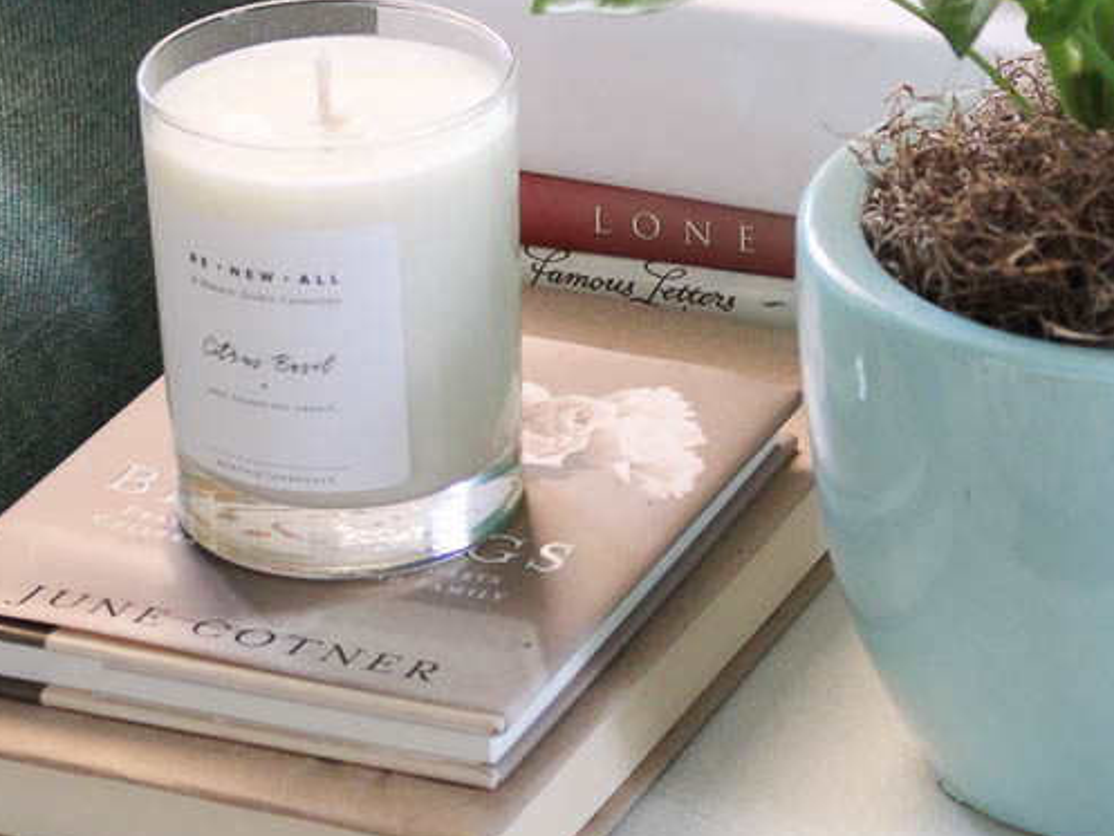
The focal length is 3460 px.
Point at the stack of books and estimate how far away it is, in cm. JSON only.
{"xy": [348, 680], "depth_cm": 72.3}
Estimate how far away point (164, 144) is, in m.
0.73
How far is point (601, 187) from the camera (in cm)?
96.4
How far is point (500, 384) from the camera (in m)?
0.77
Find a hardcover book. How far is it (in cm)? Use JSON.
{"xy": [335, 805], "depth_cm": 71.4}
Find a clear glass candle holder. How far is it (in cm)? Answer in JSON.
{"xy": [339, 279], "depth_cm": 72.5}
